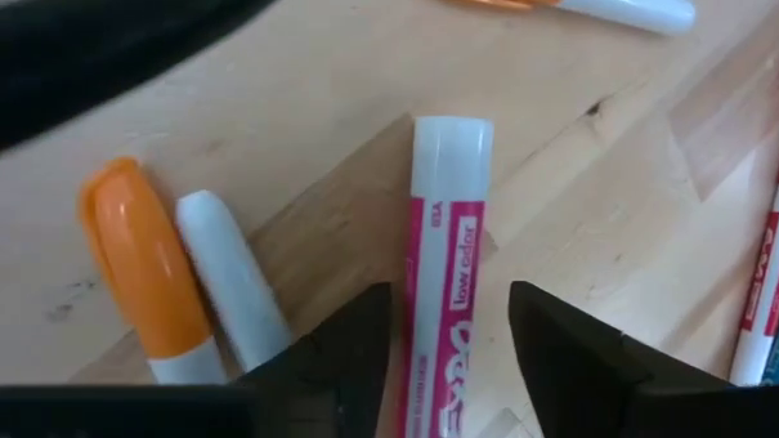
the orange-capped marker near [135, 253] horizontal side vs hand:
Left.
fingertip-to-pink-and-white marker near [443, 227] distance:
1.3 inches.
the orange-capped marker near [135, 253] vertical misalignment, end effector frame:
1.1 inches up.
